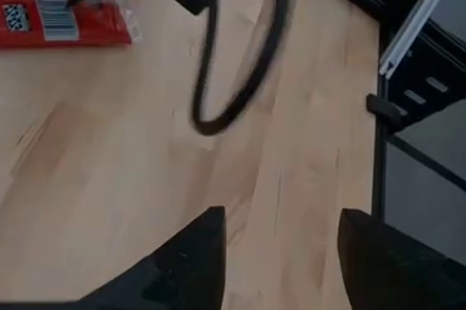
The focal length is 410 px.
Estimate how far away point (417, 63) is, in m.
0.67
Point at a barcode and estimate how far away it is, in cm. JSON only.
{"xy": [60, 28], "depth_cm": 33.4}
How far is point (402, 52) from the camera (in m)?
0.58
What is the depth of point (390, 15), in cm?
62.6
